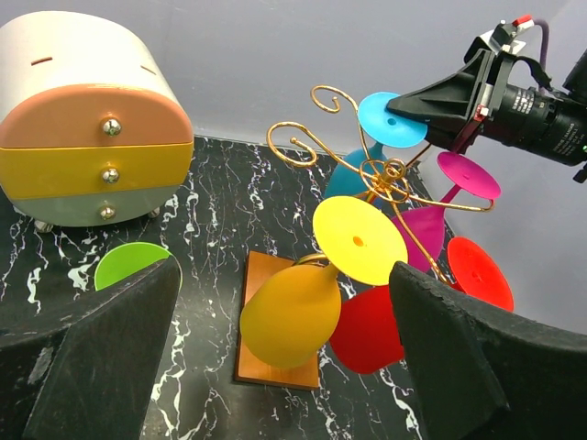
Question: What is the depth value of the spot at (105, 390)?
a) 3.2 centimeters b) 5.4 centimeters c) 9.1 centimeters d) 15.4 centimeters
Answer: c

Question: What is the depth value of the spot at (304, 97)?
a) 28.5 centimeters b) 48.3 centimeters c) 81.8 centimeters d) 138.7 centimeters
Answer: c

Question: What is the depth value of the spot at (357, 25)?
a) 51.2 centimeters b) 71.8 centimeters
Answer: b

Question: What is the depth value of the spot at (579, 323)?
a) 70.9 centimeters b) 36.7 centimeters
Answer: a

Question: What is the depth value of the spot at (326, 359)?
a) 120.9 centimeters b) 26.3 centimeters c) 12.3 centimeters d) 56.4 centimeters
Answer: d

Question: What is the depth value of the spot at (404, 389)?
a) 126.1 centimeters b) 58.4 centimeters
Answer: b

